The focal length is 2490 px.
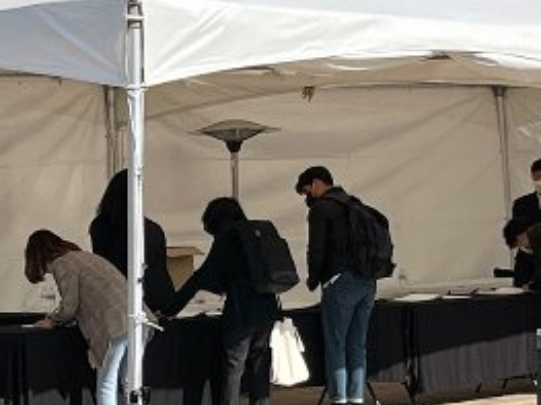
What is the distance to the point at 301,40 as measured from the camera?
13.3 m

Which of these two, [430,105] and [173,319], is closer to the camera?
[173,319]

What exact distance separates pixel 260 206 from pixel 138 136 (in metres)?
7.85

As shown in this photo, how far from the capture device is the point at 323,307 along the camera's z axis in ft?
54.3

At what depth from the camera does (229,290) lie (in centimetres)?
1552

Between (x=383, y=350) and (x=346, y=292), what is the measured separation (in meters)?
1.06

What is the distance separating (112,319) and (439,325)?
4379 mm

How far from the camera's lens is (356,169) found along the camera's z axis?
20635 millimetres

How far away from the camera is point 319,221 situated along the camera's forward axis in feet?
53.8

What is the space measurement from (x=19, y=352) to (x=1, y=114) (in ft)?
12.7

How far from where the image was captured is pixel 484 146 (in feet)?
69.8

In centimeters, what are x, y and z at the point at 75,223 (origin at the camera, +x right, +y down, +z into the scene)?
(-146, 15, 1851)

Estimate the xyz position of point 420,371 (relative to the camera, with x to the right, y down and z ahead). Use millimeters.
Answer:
(1046, 1175, 17416)

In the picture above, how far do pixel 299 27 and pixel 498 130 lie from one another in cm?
823

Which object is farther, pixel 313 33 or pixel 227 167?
pixel 227 167

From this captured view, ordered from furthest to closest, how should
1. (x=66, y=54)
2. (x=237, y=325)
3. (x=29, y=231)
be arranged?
(x=29, y=231) > (x=237, y=325) > (x=66, y=54)

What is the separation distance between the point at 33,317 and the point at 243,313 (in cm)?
171

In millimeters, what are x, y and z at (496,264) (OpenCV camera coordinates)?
(1955, 532, 21580)

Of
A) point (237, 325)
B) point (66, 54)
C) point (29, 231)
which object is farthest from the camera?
point (29, 231)

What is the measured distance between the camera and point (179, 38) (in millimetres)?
12739

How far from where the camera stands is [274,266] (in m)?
15.4

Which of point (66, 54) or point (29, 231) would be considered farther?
point (29, 231)

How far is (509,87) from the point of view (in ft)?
69.4
